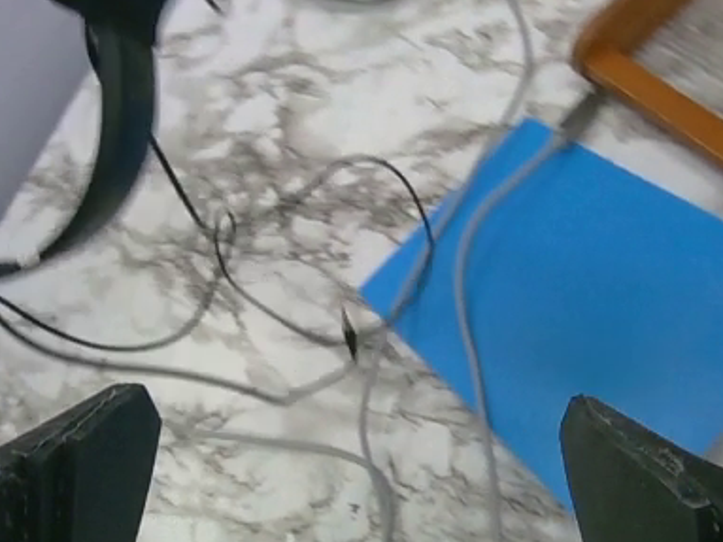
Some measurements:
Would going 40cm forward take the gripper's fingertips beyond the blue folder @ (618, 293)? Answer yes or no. Yes
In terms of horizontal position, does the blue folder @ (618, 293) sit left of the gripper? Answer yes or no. No
